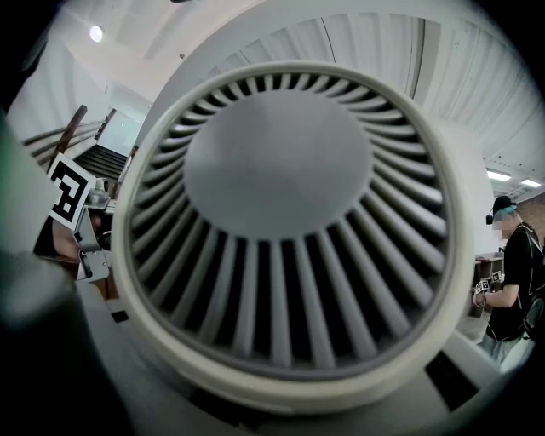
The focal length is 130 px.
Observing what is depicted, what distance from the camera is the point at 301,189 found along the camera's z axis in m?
0.090

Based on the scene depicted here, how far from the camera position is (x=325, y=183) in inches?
3.51

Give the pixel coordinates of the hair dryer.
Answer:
[281,230]
